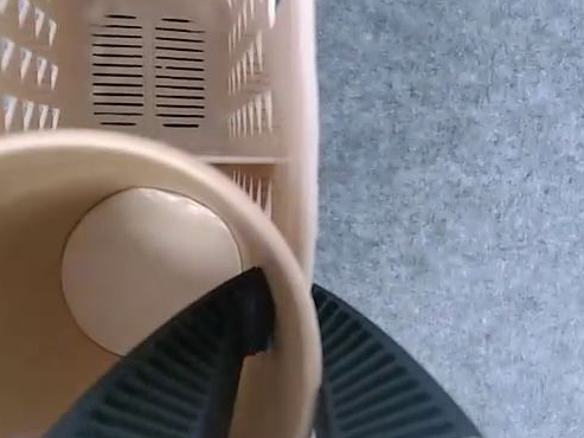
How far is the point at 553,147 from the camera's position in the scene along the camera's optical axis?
29.5 cm

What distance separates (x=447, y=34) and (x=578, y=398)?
0.732 feet

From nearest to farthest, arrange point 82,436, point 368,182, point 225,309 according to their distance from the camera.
point 82,436 < point 225,309 < point 368,182

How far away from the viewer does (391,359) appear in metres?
0.10

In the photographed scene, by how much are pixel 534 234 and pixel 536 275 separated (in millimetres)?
23

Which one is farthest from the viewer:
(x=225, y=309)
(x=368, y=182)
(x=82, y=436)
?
(x=368, y=182)

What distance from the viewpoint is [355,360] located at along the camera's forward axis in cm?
10.3

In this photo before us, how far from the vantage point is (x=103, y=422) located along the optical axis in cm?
8.5

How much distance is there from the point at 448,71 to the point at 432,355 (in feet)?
0.50

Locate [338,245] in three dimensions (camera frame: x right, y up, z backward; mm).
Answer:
(24, -14, -280)

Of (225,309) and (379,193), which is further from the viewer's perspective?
(379,193)

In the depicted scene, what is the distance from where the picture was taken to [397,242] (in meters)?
0.28

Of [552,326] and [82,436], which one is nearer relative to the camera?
[82,436]

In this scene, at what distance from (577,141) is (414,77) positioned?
0.10 metres

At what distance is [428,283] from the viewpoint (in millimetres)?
291

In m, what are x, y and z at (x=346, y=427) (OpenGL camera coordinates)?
(0.009, -0.034, -0.090)

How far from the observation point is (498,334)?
302mm

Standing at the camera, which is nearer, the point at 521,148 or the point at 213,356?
the point at 213,356

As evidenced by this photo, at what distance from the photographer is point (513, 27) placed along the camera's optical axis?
0.923 feet

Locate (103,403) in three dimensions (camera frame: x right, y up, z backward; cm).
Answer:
(-3.0, -2.9, -8.8)

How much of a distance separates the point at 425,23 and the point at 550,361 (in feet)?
0.67

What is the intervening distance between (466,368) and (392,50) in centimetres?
17.8

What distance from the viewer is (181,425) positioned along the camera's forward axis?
8.8 cm
